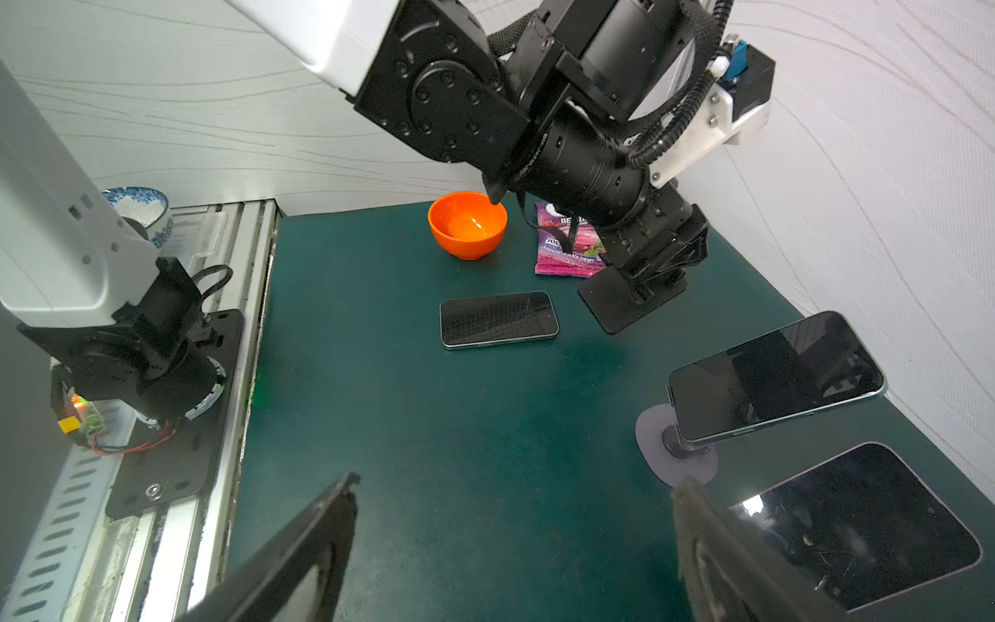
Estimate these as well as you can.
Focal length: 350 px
[request] Give me the range from the camera to the candy bag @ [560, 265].
[reply] 51.4 centimetres
[request] Estimate how far the grey stand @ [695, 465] sits to the left or right of the gripper tips.
[reply] right 18.7 centimetres
[request] How far ahead of the fingertips, along the gripper's axis, is the grey stand?
[reply] 18.6 centimetres
[request] What left-right shift would put the TCP in line with the candy bag?
[reply] right 7.2 centimetres
